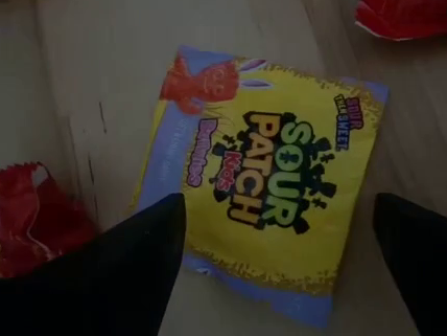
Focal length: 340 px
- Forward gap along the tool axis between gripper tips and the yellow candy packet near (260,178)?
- 0.6 cm.
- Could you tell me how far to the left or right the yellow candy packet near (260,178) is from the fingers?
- Left by 0.8 cm.
